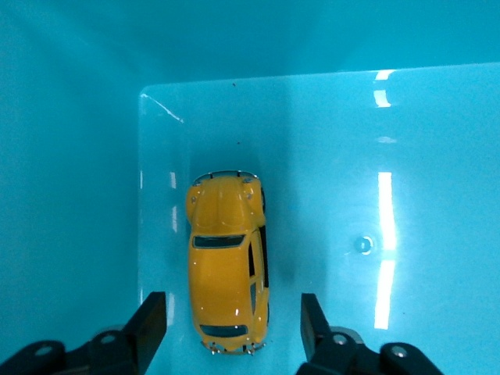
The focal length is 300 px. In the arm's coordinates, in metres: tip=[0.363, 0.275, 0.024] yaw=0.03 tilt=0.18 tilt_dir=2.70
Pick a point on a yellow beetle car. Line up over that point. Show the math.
Yellow beetle car: at (227, 262)
Spot straight below the gripper: (233, 305)
Offset right in the picture ≈ -0.001 m
Offset up in the picture ≈ 0.024 m
Picture right, in the arm's axes = (cos(yaw), sin(yaw)) = (cos(0.03), sin(0.03)) = (1.000, 0.030)
Picture up, in the arm's axes = (-sin(yaw), cos(yaw)) = (-0.030, 1.000)
Move = offset right × picture right + offset up × picture up = -0.001 × (1.000, 0.030) + 0.024 × (-0.030, 1.000) = (-0.002, 0.024) m
Target = tip + move = (0.363, 0.275) + (-0.002, 0.024) = (0.361, 0.299) m
Length of the move = √((-0.002)² + 0.024²) = 0.024 m
Lined up before moving (within 0.02 m)? 0.024 ≥ 0.02, so no
